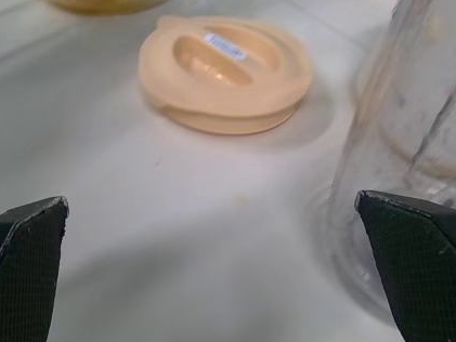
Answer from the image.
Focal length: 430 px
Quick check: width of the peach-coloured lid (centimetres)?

13 centimeters

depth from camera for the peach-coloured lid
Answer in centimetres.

33 centimeters

